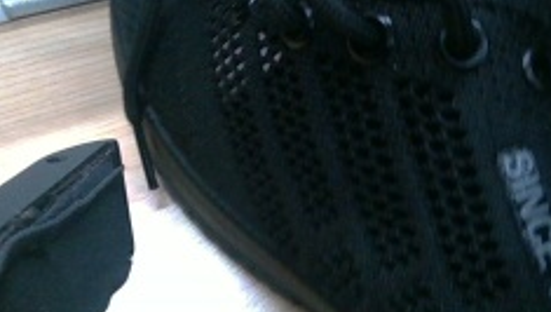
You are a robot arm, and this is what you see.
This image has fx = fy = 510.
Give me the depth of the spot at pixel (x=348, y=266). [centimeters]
11.9cm.
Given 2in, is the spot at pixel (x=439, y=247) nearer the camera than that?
No.
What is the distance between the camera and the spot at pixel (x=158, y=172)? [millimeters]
170mm.
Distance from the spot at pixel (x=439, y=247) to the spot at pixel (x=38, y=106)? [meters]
0.150m.
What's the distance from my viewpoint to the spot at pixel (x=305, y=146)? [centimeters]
12.3cm.
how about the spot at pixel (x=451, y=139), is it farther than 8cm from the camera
Yes.
